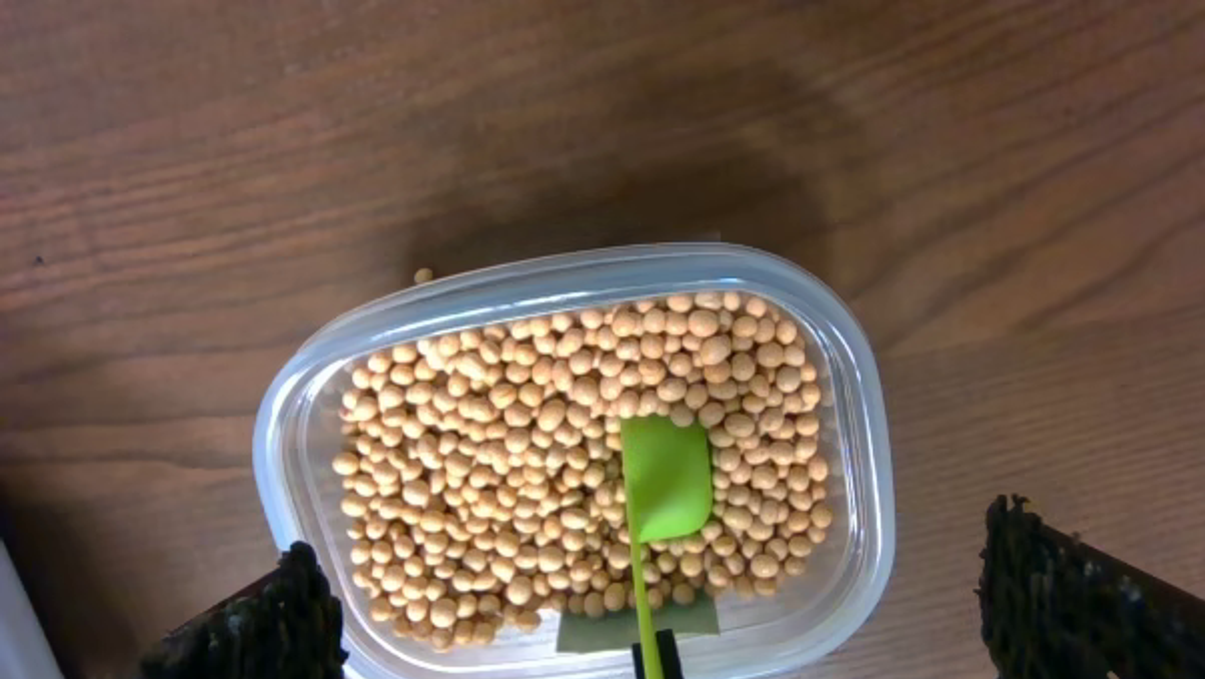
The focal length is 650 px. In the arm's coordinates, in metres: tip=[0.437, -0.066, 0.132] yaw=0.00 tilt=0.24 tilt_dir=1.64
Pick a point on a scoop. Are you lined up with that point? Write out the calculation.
Scoop: at (665, 449)
Spot straight below the gripper: (641, 426)
Offset right in the image ≈ 0.007 m
Offset up in the image ≈ -0.006 m
Image right, in the arm's axes = (cos(yaw), sin(yaw)) = (cos(0.00), sin(0.00)) = (1.000, 0.000)
Image up, in the arm's axes = (-sin(yaw), cos(yaw)) = (0.000, 1.000)
Move = offset right × image right + offset up × image up = 0.007 × (1.000, 0.000) + (-0.006) × (0.000, 1.000) = (0.007, -0.006) m
Target = tip + move = (0.437, -0.066) + (0.007, -0.006) = (0.444, -0.072) m
Distance to move = √(0.007² + (-0.006)²) = 0.009 m
Lined up (within 0.02 m)? 0.009 < 0.02, so yes
